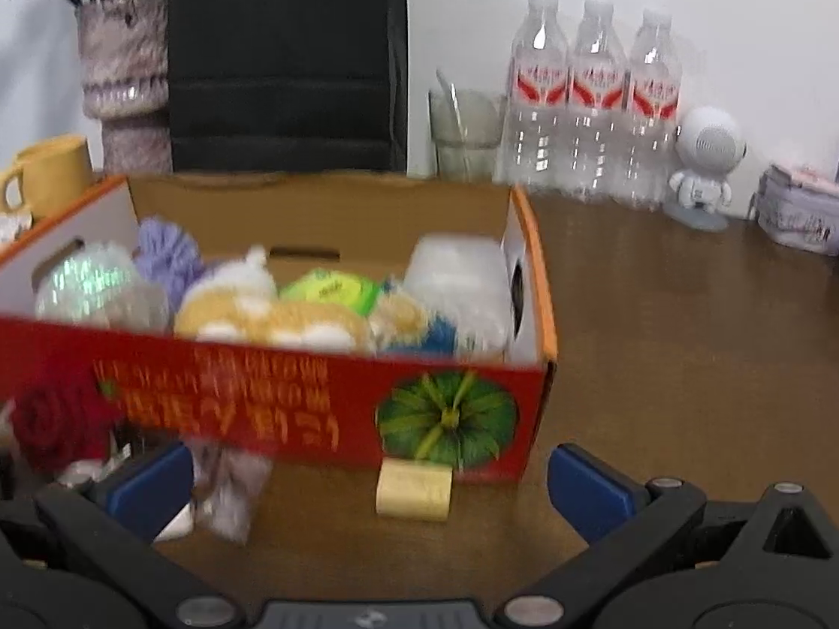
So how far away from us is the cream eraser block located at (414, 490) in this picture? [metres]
I'd estimate 0.232 metres.
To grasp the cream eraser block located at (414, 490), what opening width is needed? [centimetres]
About 3.2 centimetres across.
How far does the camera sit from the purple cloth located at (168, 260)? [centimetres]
Looks like 34.9 centimetres.
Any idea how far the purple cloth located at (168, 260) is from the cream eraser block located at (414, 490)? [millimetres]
Approximately 222 millimetres.
